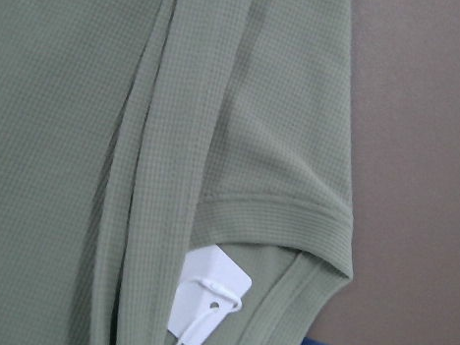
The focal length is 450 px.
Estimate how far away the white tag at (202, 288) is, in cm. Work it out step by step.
Physical size ≈ 3.9 cm
Edges: (168, 328), (229, 258)
Apparent size = sqrt((229 - 168)^2 + (328 - 258)^2) = 93 px
Depth = focal length * physical size / apparent size = 450 * 3.9 / 93 = 18.9 cm
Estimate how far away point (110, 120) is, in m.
0.196
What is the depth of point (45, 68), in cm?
19.2
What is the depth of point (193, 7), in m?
0.205
